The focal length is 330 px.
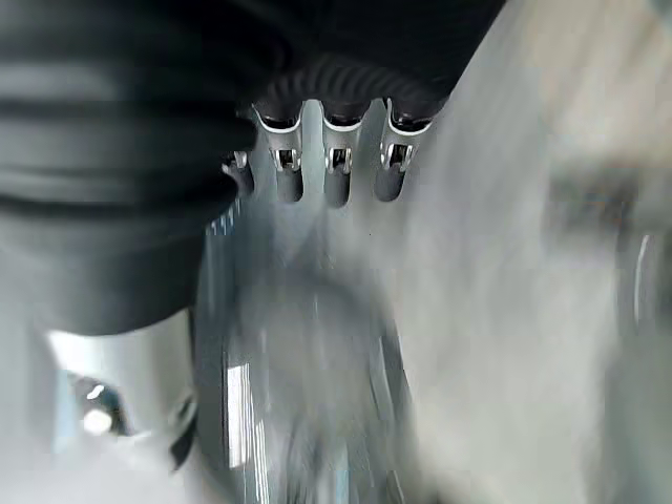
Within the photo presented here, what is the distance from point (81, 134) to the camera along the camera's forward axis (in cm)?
4.2

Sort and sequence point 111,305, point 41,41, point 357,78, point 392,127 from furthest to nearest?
point 392,127 > point 357,78 > point 111,305 > point 41,41

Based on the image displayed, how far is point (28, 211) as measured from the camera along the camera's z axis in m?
0.05

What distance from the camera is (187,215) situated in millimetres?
55

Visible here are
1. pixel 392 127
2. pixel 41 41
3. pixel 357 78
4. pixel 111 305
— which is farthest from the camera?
pixel 392 127

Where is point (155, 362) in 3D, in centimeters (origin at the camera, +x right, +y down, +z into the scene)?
(-3.4, 2.0, 6.8)

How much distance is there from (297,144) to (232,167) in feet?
0.11

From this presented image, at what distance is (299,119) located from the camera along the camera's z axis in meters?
0.14

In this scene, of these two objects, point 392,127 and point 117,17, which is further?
point 392,127

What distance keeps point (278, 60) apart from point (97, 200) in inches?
1.61

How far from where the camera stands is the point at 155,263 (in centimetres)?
5.7

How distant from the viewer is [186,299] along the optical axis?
0.07 m

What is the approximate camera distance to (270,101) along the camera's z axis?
0.279ft

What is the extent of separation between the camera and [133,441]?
73mm

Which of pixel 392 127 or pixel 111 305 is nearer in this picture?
pixel 111 305

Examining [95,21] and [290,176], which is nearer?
[95,21]

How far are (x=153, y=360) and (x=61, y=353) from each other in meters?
0.02

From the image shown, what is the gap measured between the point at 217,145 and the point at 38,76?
0.076 feet

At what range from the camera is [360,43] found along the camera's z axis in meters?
0.07

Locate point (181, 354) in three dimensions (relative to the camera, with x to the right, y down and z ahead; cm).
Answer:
(-3.0, 1.9, 7.2)

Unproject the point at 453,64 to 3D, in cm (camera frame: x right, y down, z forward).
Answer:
(3.3, -5.0, 8.3)

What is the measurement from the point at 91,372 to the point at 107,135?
4.5 cm

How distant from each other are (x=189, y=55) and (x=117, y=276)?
3.5cm
